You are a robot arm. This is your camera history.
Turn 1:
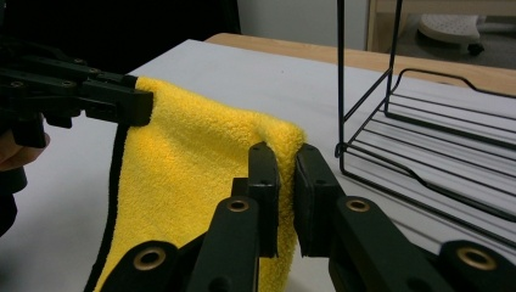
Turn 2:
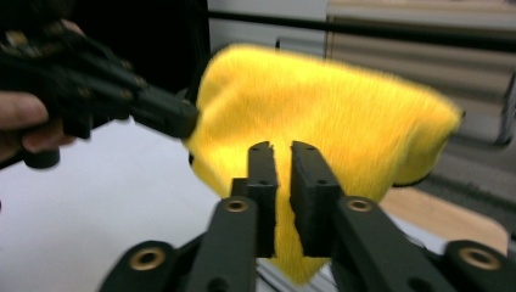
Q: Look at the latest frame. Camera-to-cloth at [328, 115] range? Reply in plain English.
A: Approximately 138 millimeters.
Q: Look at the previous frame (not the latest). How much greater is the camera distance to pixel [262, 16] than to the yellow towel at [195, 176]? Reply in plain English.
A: 1466 millimeters farther.
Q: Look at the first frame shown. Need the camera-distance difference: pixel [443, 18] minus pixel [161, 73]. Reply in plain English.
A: It's 1034 millimeters farther away.
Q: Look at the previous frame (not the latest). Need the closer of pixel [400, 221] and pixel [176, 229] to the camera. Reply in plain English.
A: I'd say pixel [176, 229].
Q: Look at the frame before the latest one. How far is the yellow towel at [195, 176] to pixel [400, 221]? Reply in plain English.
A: ~179 millimeters
